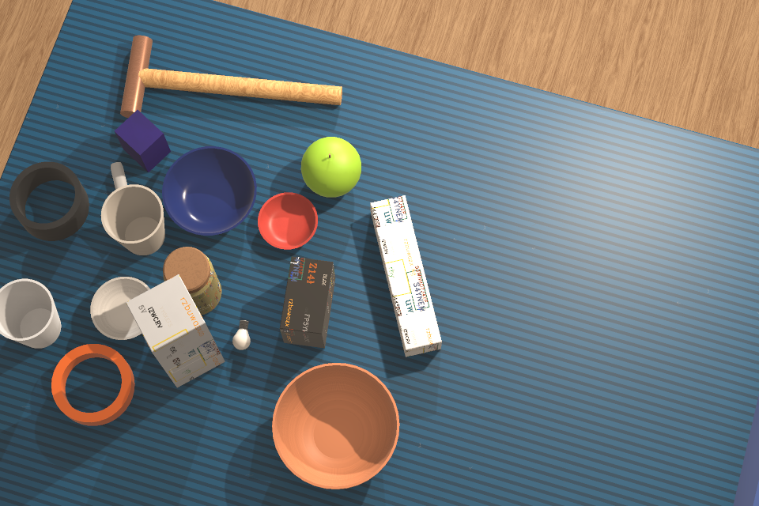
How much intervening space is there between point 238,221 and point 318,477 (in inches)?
13.61

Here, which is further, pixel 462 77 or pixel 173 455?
pixel 462 77

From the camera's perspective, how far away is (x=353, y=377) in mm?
1783

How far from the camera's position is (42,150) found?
1.919 meters

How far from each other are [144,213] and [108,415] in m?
0.269

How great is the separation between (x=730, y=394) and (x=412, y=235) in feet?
1.468

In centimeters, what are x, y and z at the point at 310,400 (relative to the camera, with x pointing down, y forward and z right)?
(18.4, 179.8, -8.6)

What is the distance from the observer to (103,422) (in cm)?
180.0

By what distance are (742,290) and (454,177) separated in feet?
1.307

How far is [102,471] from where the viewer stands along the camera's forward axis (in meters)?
1.792

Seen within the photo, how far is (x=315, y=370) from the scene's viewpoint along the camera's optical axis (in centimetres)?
176.2

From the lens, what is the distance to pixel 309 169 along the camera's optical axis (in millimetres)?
1841

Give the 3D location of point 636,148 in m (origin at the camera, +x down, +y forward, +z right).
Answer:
(-0.139, 1.910, 0.341)

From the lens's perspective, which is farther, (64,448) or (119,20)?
(119,20)

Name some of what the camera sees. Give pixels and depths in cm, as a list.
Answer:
- cup [134,219]: 188.4 cm

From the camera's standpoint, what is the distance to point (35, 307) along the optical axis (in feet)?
6.062

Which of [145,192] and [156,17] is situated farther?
[156,17]

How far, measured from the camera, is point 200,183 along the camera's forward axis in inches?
74.74
